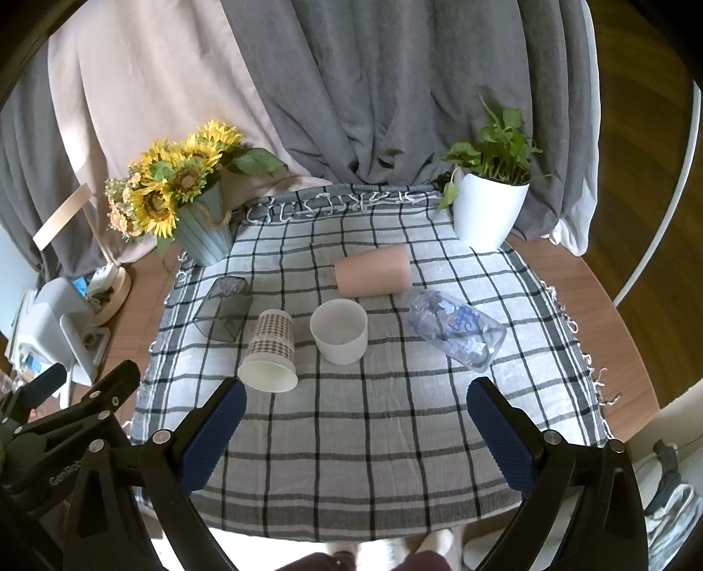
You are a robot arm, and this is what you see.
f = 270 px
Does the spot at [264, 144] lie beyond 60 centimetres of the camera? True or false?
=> false
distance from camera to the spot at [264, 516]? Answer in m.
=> 0.222 metres
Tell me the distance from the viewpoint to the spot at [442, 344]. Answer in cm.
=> 31.5 centimetres
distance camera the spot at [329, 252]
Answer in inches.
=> 19.4 inches
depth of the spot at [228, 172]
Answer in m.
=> 0.474 metres
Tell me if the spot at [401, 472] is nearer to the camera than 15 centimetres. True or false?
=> false
